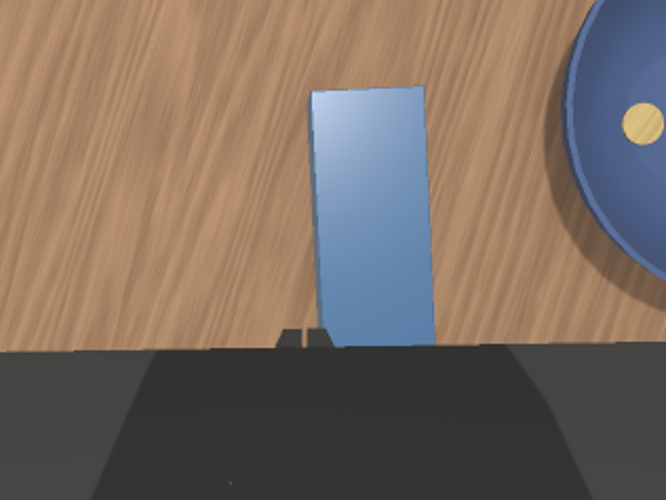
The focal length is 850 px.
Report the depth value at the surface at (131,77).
About 46 cm.

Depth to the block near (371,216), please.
The block near (371,216) sits about 40 cm away.

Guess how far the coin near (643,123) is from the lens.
It's roughly 47 cm from the lens.

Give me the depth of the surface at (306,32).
Maybe 46 cm.

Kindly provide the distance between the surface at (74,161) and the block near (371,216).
I'd say 17 cm.

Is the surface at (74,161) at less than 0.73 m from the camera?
Yep

